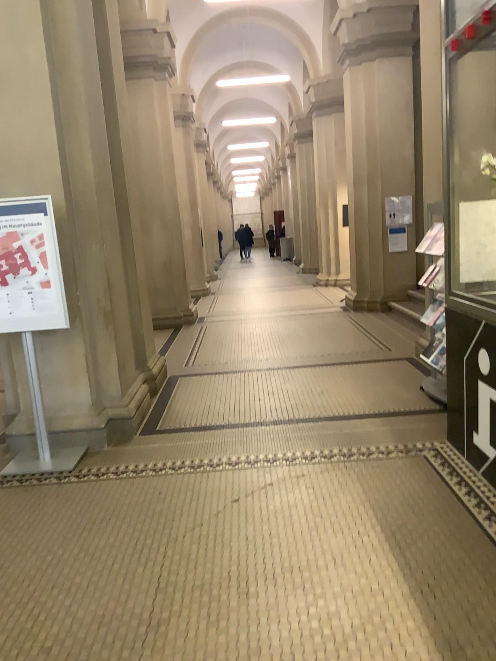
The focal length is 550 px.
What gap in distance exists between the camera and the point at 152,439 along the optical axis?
13.7 feet

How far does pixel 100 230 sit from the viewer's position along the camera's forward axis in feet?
13.4

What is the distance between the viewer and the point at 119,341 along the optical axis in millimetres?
4375

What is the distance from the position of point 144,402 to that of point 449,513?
2.65m

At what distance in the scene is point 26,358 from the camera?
375 cm

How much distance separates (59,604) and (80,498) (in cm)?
101

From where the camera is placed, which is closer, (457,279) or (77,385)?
(457,279)

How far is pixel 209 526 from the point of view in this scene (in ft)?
9.36

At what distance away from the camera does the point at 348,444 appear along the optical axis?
12.4 feet

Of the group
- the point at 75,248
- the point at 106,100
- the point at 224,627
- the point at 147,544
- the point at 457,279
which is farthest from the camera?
the point at 106,100

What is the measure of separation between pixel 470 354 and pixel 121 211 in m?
2.78

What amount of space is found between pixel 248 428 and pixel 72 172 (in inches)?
90.3

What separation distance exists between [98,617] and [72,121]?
3.19 metres

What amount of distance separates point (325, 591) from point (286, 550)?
348 mm

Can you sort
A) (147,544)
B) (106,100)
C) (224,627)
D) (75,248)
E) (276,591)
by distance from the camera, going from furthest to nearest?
(106,100)
(75,248)
(147,544)
(276,591)
(224,627)

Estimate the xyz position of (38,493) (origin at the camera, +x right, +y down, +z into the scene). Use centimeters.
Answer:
(-129, 105, 339)

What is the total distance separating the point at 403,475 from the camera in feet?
10.7

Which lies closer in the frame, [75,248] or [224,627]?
[224,627]

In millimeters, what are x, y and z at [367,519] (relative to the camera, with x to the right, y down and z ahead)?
(613, 1001, 2799)

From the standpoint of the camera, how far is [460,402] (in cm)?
345

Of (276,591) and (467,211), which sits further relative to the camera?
(467,211)

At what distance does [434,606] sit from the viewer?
2.13 metres

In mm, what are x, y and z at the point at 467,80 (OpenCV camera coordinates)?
(1693, -1867, 4203)
